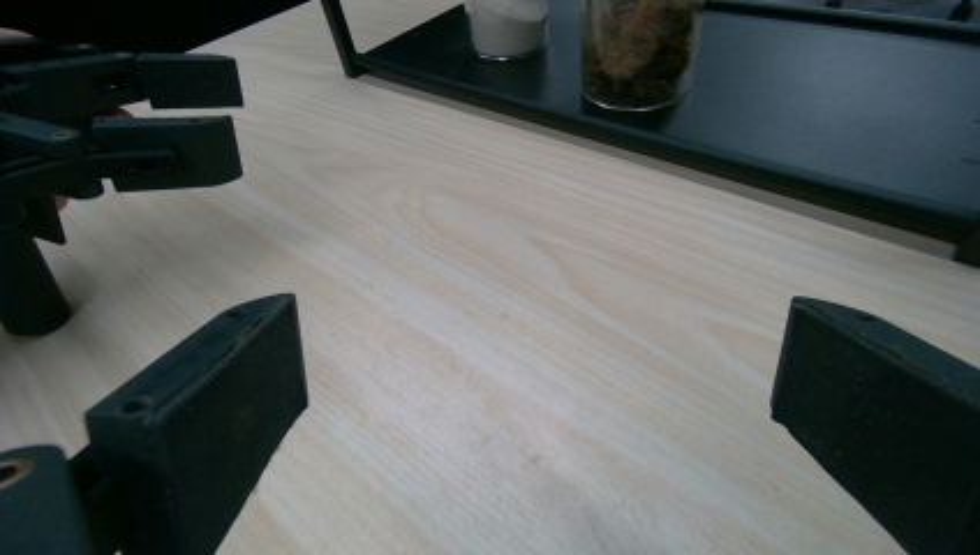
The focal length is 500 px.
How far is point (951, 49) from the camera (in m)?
0.296
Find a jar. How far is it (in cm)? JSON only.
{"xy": [639, 31], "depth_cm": 26.1}
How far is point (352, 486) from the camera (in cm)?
16.3
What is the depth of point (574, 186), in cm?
26.0
